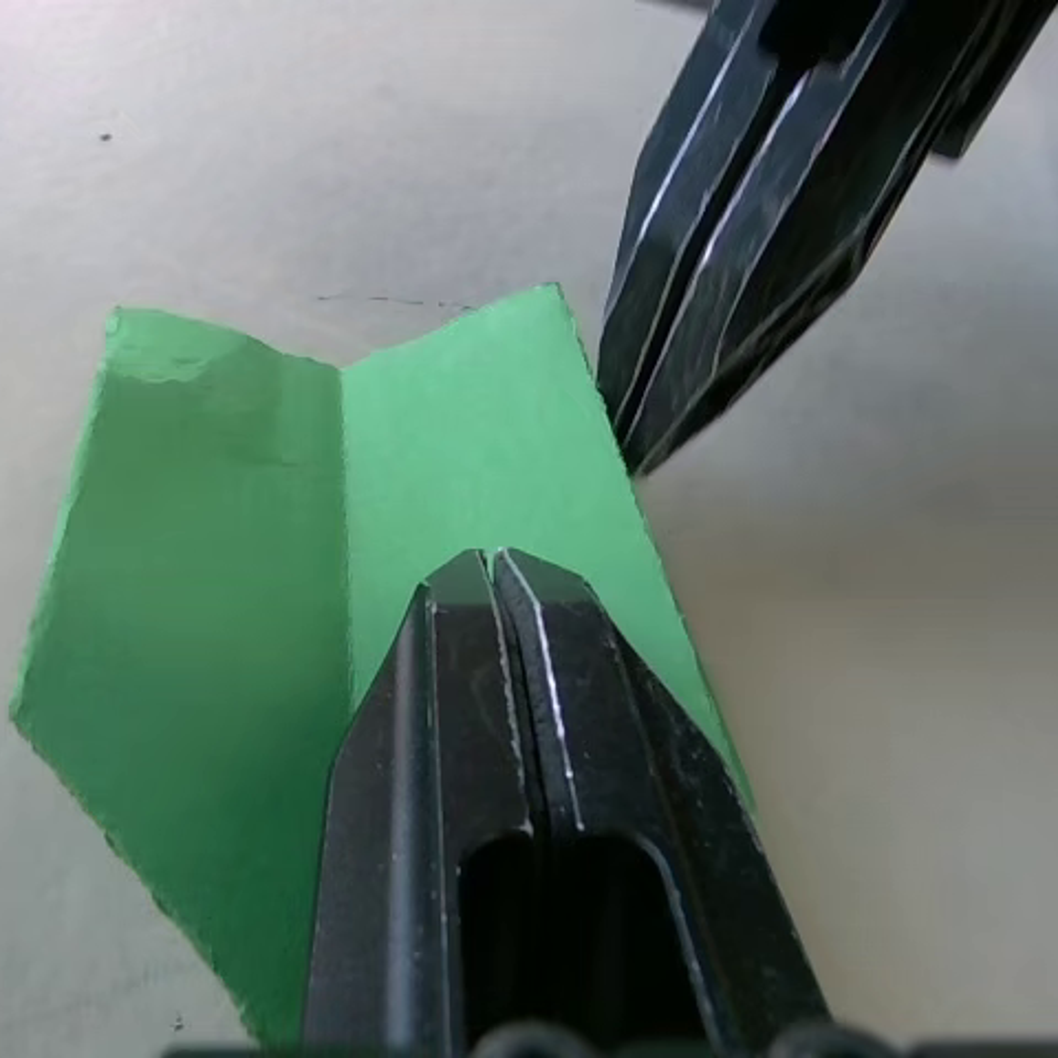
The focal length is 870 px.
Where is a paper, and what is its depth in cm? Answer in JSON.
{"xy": [263, 501], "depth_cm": 11.7}
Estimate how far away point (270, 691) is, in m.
0.096
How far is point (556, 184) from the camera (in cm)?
19.1
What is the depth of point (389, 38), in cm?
22.5
